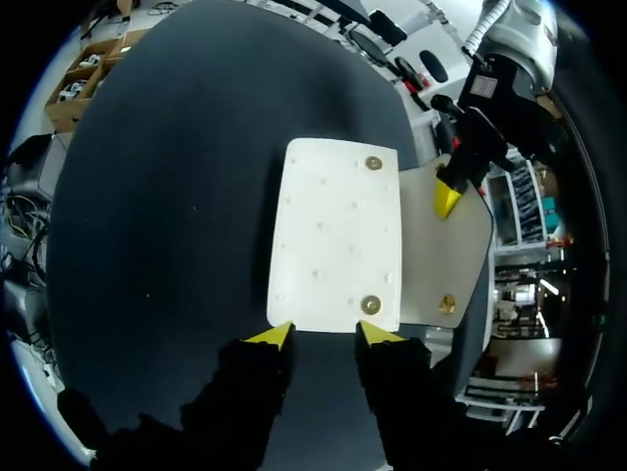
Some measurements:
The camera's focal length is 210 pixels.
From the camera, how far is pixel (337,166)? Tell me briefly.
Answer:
The depth is 0.211 m.
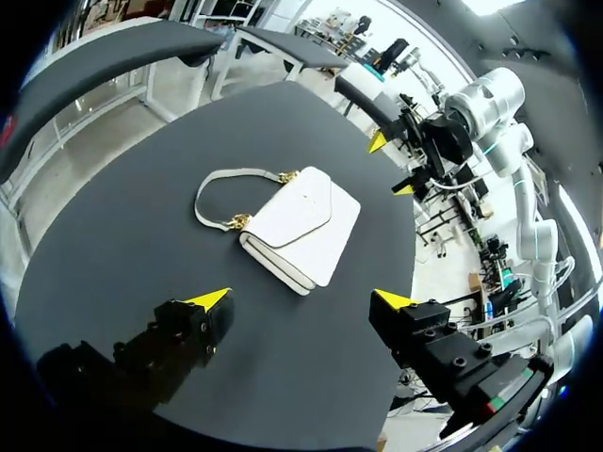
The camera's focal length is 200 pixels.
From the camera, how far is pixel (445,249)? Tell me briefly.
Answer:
The depth is 2.533 m.
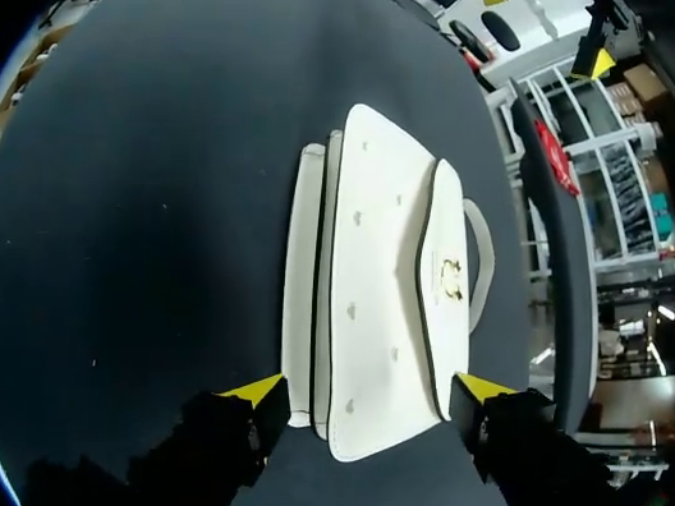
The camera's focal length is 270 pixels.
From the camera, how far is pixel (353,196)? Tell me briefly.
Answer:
The depth is 0.137 m.
